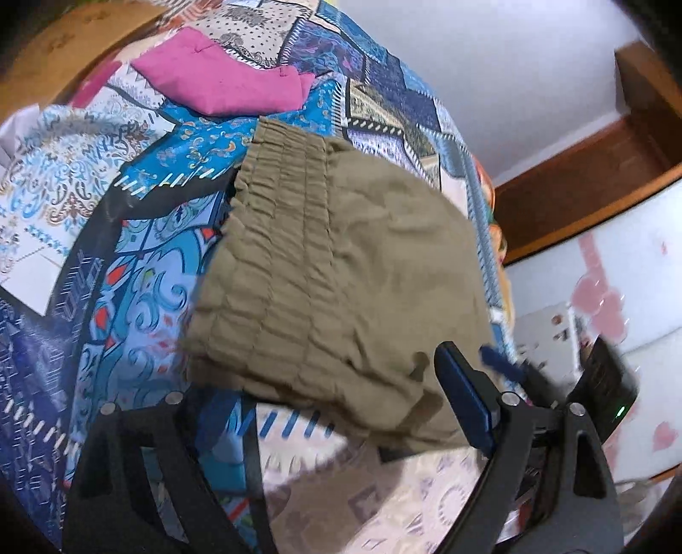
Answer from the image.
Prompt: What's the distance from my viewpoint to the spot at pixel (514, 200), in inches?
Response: 77.1 in, roughly.

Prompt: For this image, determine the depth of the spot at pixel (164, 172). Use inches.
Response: It's 7.0 in away.

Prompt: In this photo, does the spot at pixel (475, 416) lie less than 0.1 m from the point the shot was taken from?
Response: Yes.

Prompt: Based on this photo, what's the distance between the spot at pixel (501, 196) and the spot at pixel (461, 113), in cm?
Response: Best guess: 97.4 cm.

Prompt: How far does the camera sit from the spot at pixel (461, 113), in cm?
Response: Depth: 149.4 cm.

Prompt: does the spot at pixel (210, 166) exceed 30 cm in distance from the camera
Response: No.

